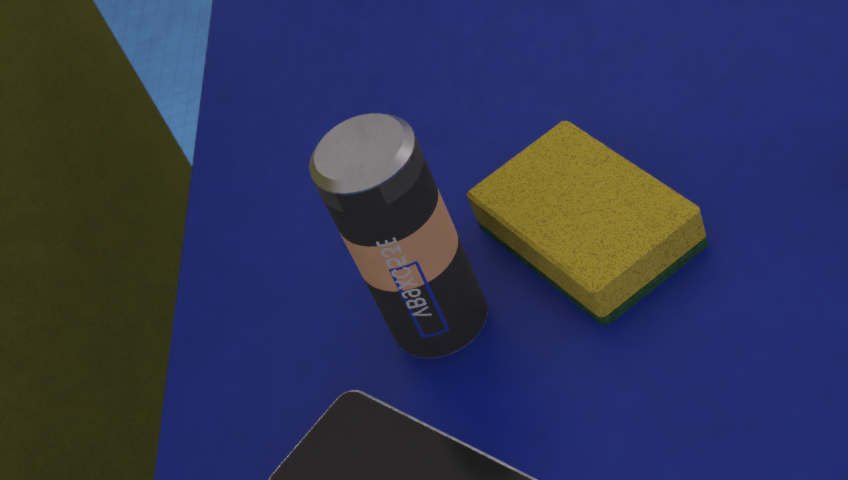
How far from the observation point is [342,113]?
90.3cm

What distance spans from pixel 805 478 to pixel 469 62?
38.0cm

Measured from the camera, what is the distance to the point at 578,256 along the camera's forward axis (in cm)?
71.4

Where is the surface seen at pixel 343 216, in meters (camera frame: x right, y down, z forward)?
(-0.038, -0.011, 0.663)

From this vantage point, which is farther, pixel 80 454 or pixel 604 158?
pixel 80 454

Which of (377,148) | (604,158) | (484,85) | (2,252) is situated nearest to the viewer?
(377,148)

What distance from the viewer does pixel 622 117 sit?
81.8 centimetres

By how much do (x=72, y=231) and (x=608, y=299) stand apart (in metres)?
0.693

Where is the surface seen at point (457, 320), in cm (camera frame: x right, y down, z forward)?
(1.7, 4.1, 71.7)

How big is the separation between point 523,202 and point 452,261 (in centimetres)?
7.4

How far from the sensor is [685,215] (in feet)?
2.330

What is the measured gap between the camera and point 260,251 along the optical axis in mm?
837

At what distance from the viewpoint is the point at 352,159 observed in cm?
65.5

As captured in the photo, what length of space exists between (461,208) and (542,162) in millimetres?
63

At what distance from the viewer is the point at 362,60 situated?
93.5 centimetres

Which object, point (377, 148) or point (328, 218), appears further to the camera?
point (328, 218)

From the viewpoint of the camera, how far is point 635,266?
2.309 feet

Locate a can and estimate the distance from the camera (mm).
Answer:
(399,233), 667 mm
